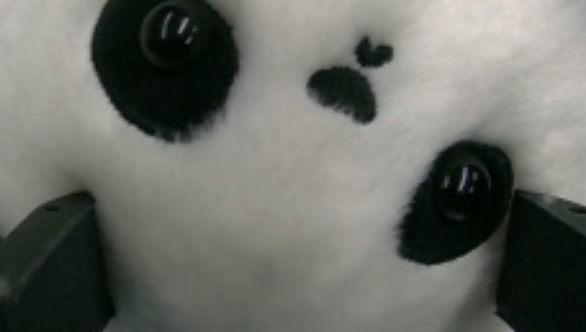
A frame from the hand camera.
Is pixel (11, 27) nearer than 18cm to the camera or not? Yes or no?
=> yes
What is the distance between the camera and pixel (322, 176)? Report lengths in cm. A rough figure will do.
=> around 8cm
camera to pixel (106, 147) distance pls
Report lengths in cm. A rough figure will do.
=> around 8cm
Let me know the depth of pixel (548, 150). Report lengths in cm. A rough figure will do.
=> around 9cm
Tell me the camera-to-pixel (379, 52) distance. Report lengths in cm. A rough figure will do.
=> around 8cm
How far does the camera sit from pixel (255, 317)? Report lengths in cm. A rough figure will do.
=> around 9cm
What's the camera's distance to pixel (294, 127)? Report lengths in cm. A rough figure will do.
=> around 8cm
